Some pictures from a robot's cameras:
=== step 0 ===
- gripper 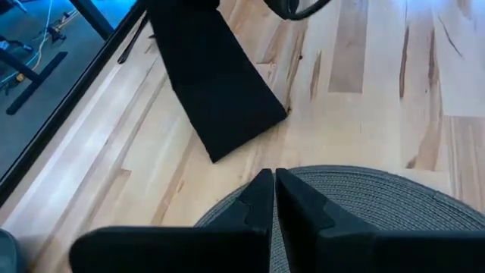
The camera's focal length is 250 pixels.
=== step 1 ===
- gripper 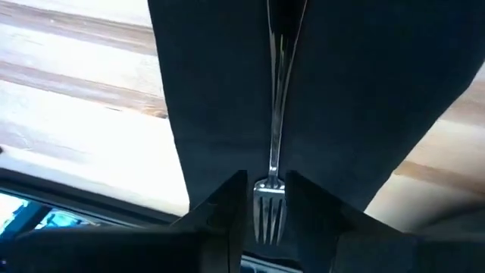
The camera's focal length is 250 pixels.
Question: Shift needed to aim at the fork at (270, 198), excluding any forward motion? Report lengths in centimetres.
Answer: right by 0.7 centimeters, down by 3.6 centimeters

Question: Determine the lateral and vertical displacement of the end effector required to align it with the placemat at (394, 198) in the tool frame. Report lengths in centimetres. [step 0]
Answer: right by 14.8 centimeters, down by 9.0 centimeters

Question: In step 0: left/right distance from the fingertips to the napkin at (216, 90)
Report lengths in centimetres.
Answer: left by 5.6 centimeters

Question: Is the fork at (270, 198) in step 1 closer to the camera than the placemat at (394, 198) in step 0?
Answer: yep

